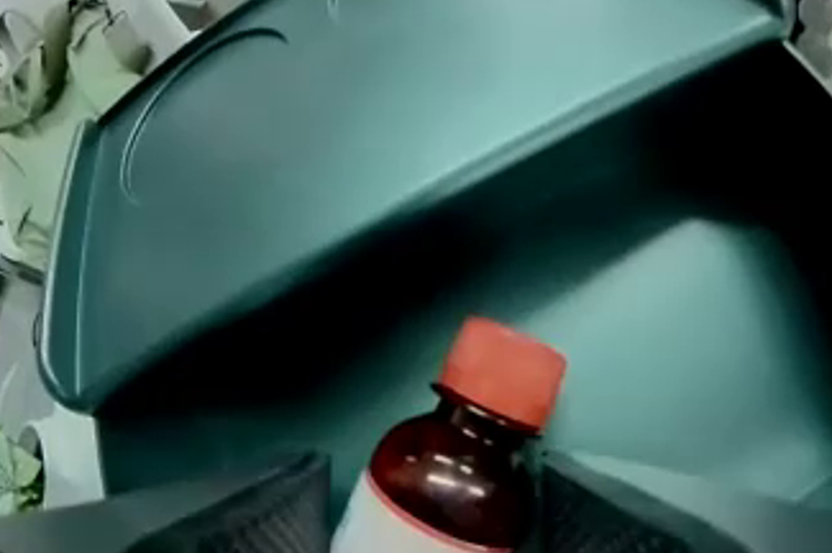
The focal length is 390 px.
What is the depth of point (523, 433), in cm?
8.8
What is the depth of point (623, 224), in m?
0.125
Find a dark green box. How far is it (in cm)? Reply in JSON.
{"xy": [751, 323], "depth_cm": 10.3}
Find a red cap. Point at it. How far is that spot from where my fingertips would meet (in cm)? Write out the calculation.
Where the fingertips would meet: pixel (408, 445), depth ~ 10.7 cm
Red cap: pixel (500, 367), depth ~ 9.1 cm
Ahead = object depth - fingertip depth = 9.1 - 10.7 = -1.6 cm
Right of the fingertips ~ 2.4 cm
Down from the fingertips ~ -2.8 cm
Distance = sqrt(ahead**2 + right**2 + down**2) = sqrt((-1.6)**2 + 2.4**2 + (-2.8)**2) = 4.0 cm
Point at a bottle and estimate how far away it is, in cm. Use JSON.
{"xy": [413, 541], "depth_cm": 7.3}
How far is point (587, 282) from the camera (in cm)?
12.2
